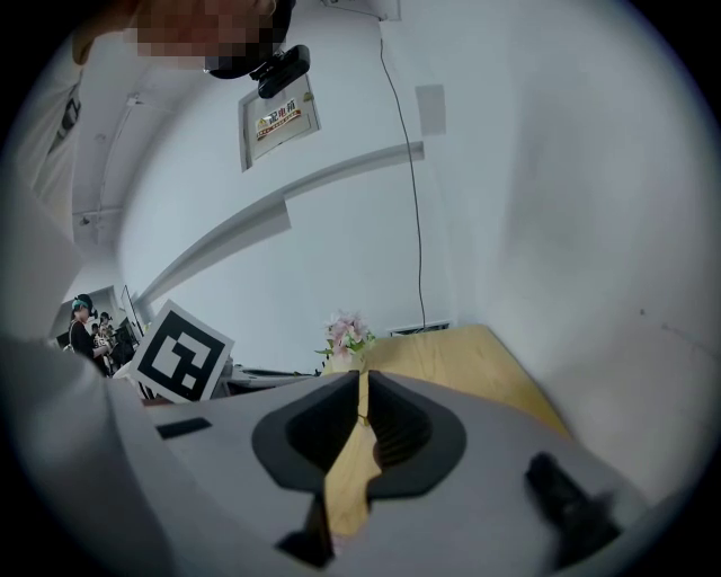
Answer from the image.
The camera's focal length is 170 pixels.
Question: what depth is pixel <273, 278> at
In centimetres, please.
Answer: about 97 cm

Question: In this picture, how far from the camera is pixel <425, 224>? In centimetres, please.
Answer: about 66 cm

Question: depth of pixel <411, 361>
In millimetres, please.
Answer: about 512 mm

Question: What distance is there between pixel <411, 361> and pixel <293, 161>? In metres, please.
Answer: about 0.94 m

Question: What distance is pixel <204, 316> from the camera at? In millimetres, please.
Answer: about 1246 mm

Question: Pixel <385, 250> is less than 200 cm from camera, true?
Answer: yes

